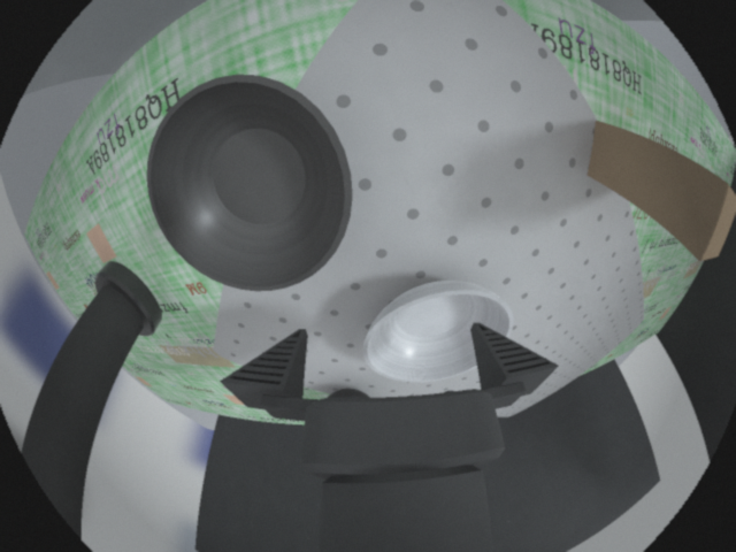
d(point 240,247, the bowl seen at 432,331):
152 mm
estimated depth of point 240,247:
123 mm
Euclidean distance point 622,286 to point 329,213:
325 mm
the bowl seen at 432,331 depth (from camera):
187 mm
